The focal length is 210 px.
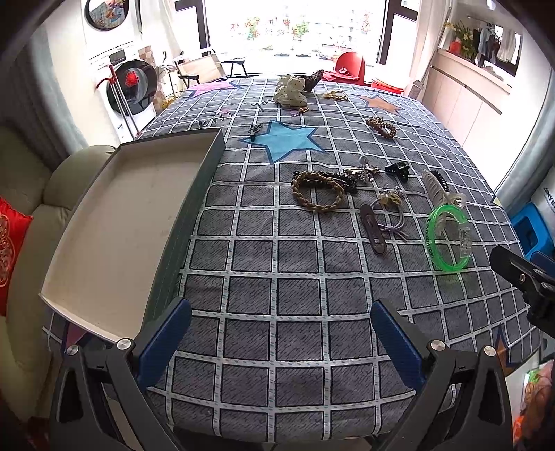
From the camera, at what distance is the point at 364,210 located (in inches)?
8.83

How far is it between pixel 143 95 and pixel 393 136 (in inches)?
77.15

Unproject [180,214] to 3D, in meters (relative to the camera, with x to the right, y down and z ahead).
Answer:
(-0.094, -0.022, 0.188)

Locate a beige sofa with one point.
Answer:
(24, 208)

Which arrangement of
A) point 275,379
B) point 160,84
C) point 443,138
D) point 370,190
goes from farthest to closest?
point 160,84
point 443,138
point 370,190
point 275,379

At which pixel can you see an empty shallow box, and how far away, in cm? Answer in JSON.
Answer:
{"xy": [121, 226], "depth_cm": 22.1}

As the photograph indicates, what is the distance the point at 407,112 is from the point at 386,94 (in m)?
0.132

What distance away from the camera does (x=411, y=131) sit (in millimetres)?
362

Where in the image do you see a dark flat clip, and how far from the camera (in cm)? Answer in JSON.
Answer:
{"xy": [373, 229], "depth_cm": 21.4}

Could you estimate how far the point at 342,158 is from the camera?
0.942 feet

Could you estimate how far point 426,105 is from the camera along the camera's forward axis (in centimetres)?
147.7

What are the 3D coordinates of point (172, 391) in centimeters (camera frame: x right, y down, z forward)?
(-9.0, 13.0, 13.0)

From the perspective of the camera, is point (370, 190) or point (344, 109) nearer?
point (370, 190)

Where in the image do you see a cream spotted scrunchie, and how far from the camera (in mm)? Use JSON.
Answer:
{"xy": [290, 90], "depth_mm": 367}

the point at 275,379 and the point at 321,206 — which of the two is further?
the point at 321,206

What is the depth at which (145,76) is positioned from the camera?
112.1cm

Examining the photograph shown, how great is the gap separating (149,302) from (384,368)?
20.0cm

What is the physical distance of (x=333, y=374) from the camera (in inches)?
5.61

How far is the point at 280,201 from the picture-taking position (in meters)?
0.241

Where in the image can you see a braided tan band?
[317, 194]

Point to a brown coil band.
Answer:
[382, 127]

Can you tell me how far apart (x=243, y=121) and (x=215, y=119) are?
0.209ft

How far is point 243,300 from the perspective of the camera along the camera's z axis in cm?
17.9
